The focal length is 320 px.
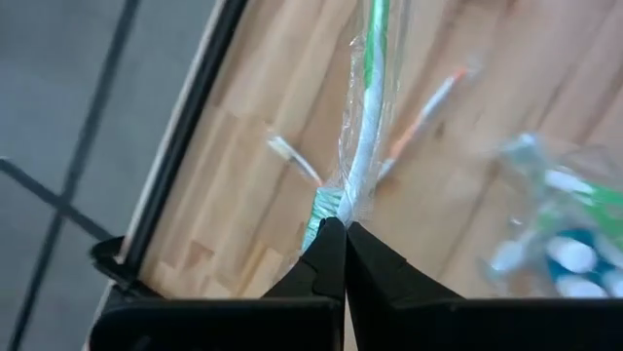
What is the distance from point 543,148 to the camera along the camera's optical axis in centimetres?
31.6

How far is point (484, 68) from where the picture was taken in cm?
32.6

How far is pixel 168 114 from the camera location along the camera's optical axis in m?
1.397

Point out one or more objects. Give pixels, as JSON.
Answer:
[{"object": "wrapped green toothbrush", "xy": [362, 136]}]

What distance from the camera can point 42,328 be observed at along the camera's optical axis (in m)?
1.690

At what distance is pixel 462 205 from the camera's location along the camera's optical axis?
33.8 cm

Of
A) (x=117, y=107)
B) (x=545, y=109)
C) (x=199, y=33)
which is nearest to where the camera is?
(x=545, y=109)

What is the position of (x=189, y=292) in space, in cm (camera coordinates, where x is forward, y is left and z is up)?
(43.7, 17.4, -15.9)

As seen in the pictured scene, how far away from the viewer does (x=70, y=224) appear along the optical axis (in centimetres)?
159.2

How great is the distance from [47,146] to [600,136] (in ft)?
6.937

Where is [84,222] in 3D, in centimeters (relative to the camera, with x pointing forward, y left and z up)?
(156.7, 115.4, -22.0)

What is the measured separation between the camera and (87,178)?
5.080 ft

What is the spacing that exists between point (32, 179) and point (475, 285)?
2120mm

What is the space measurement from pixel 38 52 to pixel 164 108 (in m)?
0.836

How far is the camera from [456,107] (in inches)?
13.17

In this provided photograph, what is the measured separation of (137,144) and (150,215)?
1.197 metres

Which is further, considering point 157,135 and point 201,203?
point 157,135
